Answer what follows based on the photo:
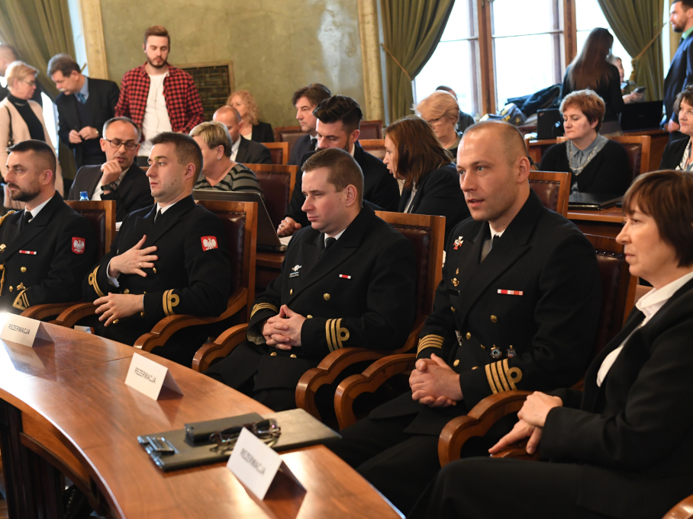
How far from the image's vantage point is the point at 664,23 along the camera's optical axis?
7638 millimetres

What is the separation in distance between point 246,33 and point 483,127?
640 cm

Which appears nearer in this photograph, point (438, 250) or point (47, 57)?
point (438, 250)

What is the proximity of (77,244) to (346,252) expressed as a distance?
1.49 m

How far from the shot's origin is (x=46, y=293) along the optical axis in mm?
3152

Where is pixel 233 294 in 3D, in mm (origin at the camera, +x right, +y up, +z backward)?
(-466, -145, -2981)

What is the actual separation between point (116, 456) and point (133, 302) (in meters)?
1.52

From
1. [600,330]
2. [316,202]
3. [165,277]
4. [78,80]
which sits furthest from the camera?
[78,80]

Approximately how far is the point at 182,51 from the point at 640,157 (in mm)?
5418

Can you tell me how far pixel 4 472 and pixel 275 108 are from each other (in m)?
6.37

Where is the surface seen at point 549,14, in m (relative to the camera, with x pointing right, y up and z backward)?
(2.29, 2.76, -8.10)

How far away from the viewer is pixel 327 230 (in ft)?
8.23

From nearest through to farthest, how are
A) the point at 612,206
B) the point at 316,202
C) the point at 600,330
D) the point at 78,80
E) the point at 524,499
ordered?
the point at 524,499 < the point at 600,330 < the point at 316,202 < the point at 612,206 < the point at 78,80

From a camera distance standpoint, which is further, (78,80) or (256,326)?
(78,80)

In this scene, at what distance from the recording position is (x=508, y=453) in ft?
5.32

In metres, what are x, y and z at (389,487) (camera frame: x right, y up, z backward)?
(0.11, -0.56, -1.76)

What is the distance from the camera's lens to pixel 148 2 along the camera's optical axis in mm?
7722

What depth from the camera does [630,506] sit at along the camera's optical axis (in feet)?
4.43

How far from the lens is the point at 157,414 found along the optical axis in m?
1.58

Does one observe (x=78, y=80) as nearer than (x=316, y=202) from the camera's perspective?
No

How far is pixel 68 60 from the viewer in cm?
599

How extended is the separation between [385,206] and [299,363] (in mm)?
1558

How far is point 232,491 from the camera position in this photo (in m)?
1.23
